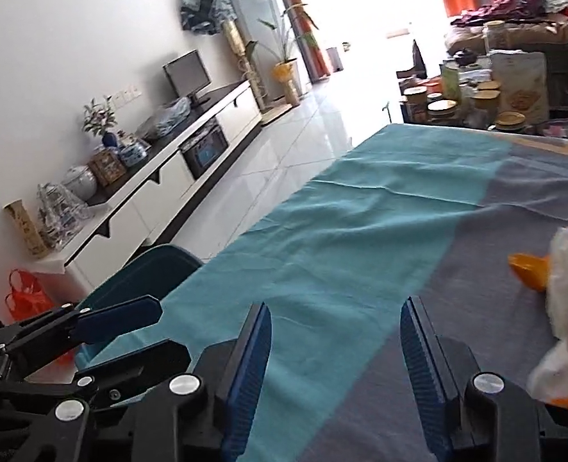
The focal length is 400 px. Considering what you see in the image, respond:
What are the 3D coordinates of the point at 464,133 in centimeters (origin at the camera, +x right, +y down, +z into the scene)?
(19.9, -10.8, 39.6)

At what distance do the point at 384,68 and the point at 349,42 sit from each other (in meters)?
0.889

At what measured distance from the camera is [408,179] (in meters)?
0.359

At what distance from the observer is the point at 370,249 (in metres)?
0.303

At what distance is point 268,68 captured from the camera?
332.3 centimetres

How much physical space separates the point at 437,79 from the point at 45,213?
6.013 feet

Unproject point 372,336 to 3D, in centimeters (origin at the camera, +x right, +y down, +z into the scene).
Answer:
(5.4, 6.7, 23.7)

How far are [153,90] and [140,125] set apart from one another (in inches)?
12.01

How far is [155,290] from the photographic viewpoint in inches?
22.02

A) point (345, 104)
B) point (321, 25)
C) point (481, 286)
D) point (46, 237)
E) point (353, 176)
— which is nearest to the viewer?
point (481, 286)

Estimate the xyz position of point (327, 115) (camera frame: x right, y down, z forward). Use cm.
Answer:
(31.3, -85.7, 284.3)

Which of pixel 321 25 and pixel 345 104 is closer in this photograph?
pixel 345 104

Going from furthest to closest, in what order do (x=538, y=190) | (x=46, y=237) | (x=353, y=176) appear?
(x=46, y=237) > (x=353, y=176) > (x=538, y=190)

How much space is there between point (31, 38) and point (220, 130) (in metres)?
1.408

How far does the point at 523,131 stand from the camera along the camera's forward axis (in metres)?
0.810

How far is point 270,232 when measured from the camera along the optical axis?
37.3cm

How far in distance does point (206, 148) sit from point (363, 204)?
87.47 inches

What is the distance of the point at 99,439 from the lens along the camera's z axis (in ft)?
0.224

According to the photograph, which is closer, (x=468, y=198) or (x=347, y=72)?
(x=468, y=198)

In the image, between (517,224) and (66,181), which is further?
(66,181)

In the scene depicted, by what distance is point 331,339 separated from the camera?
0.811ft

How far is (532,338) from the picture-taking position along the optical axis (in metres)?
0.185

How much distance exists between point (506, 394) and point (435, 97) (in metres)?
1.229
